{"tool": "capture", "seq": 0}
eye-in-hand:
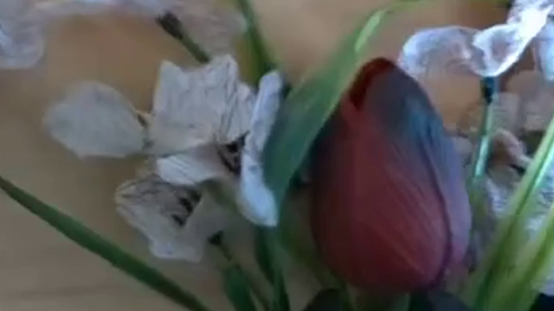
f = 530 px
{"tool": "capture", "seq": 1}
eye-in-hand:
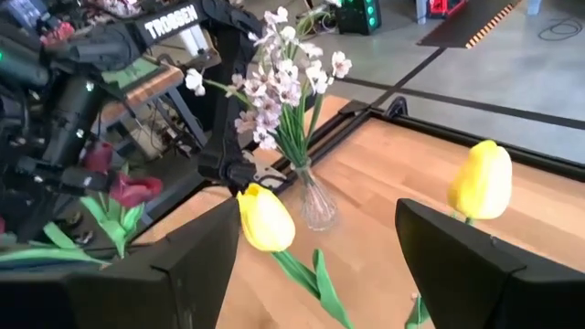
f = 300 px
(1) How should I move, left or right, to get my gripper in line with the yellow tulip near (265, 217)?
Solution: left
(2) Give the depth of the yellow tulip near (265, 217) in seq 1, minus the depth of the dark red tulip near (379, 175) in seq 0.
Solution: 9.4 centimeters
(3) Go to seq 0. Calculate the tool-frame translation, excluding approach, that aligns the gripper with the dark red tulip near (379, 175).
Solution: left: 0.3 centimeters and up: 2.9 centimeters
